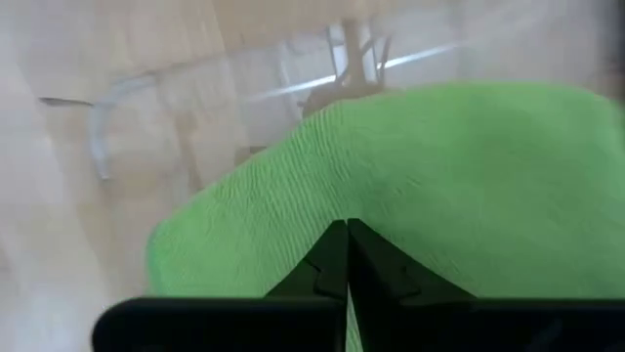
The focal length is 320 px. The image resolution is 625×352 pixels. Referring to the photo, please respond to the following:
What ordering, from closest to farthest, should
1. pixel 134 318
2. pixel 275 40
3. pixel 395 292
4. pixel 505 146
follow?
pixel 134 318 < pixel 395 292 < pixel 505 146 < pixel 275 40

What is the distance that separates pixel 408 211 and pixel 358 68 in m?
0.066

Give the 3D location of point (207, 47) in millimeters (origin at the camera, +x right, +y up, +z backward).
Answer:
(-47, 58, -139)

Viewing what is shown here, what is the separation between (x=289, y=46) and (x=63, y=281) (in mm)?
166

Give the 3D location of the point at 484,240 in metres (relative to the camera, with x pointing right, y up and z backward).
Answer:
(0.060, -0.022, -0.110)

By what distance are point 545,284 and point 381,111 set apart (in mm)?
84

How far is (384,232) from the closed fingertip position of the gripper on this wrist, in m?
0.016

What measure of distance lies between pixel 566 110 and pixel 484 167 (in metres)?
0.033

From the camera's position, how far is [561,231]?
0.358 feet

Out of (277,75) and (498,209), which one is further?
(277,75)

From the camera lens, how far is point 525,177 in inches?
4.27

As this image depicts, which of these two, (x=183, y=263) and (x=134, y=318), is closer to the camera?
(x=134, y=318)

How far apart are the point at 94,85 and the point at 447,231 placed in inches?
6.45

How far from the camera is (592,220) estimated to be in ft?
0.353

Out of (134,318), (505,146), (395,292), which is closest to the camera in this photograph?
(134,318)

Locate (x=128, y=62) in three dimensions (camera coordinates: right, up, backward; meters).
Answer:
(-0.083, 0.053, -0.141)

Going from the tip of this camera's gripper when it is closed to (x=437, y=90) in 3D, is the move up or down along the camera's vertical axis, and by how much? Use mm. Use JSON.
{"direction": "up", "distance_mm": 49}

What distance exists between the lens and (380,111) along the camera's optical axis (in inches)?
4.33

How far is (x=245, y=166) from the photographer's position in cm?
12.1

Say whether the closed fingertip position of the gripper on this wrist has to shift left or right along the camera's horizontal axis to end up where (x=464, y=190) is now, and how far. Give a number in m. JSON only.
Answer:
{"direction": "right", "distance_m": 0.042}

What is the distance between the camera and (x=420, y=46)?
0.441 ft

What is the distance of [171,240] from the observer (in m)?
0.122

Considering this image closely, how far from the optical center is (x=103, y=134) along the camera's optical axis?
0.148 m

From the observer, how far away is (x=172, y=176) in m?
0.151

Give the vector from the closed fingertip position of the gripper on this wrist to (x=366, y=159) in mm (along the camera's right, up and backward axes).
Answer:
(8, 25, -1)

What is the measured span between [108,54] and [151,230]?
8.4 cm

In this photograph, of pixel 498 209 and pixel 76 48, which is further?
pixel 76 48
